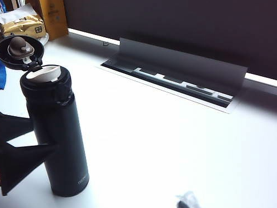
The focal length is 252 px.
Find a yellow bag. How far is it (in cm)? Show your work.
Pixel: (46, 5)
Endpoints: (33, 6), (63, 2)
Size in the image = √((63 - 33)² + (6 - 2)²) = 30 px
Real size ≈ 11.2 cm
Depth = focal length · real size / size in the image = 252 · 11.2 / 30 = 94.1 cm
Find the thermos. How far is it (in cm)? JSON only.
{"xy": [63, 138], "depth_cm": 33.2}
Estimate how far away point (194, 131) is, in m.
0.494
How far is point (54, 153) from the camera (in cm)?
33.8
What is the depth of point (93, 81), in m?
0.683
